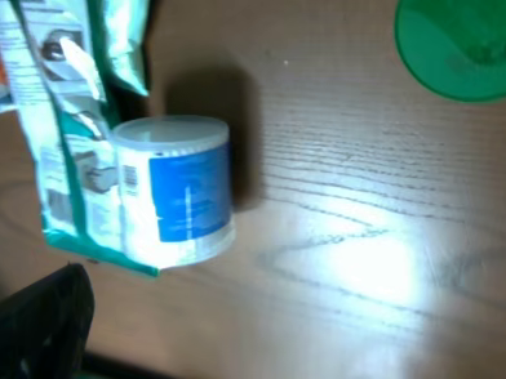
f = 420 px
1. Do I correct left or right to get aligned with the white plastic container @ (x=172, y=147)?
I'm going with left.
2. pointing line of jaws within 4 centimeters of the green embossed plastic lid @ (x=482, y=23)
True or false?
False
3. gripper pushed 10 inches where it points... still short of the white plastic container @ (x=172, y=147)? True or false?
False
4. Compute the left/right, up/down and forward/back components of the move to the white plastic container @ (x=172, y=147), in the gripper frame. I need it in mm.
You'd move 74 millimeters left, 34 millimeters down and 154 millimeters forward.
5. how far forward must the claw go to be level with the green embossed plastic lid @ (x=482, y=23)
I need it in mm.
Around 99 millimeters forward.
